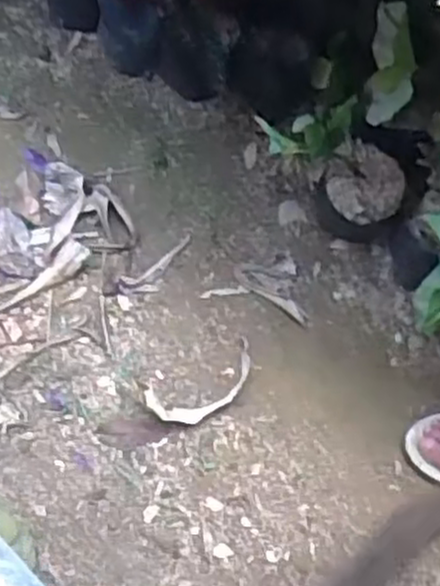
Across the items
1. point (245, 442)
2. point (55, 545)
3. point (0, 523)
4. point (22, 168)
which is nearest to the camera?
point (0, 523)

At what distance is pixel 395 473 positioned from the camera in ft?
3.40

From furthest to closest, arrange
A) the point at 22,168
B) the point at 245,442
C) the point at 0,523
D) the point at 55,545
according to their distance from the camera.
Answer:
the point at 22,168, the point at 245,442, the point at 55,545, the point at 0,523

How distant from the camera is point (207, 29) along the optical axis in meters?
1.18

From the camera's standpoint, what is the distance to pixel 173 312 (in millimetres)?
1121

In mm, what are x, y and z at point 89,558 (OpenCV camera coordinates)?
(-167, 341, 950)

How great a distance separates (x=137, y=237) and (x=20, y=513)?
1.451ft

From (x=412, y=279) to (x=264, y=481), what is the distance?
1.151 feet

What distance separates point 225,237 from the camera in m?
1.17

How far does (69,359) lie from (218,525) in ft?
1.01

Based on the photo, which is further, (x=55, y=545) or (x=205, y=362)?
(x=205, y=362)

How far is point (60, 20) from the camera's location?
1.28 m

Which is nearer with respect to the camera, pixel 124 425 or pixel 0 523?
pixel 0 523

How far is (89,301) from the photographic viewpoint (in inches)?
43.96

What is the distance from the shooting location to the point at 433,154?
1.08 meters

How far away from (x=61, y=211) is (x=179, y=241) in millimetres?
182

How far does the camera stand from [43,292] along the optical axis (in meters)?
1.11

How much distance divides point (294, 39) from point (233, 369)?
1.595 feet

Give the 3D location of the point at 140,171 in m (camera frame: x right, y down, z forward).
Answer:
(-0.123, -0.183, 1.209)

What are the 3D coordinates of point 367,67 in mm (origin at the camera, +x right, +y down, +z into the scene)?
(211, -322, 1192)

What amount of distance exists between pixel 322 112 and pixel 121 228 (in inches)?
13.73

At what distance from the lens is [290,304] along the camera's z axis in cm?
113.3
